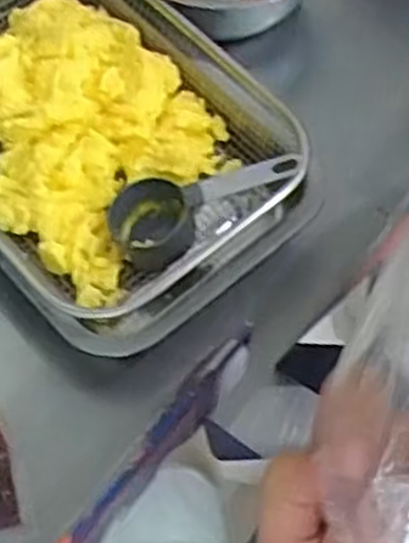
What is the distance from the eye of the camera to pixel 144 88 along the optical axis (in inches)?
24.87

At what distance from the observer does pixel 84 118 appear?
0.629m

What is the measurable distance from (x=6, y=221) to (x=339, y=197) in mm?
238

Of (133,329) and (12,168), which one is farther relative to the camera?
(12,168)

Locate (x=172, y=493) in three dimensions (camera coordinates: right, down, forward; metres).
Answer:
(-0.018, 0.125, 0.479)

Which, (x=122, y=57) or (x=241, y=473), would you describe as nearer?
(x=241, y=473)

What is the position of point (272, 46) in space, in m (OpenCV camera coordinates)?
(0.052, -0.173, 0.704)

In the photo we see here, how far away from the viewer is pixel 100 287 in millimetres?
581

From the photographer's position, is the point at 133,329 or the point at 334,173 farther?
the point at 334,173

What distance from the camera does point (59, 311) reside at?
1.768ft

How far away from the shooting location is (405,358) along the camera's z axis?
0.907 ft

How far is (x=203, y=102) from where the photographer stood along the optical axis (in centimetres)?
64.9

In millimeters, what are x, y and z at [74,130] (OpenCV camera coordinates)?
(-92, -99, 628)

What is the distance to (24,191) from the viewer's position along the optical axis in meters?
0.598

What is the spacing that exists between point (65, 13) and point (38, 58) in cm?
5.0

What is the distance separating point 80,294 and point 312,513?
1.013ft

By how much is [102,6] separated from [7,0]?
0.246ft

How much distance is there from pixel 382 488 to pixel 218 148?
0.410 m

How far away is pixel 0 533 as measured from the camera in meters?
0.510

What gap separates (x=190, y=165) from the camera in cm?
62.3

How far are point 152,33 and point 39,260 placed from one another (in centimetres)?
19.3
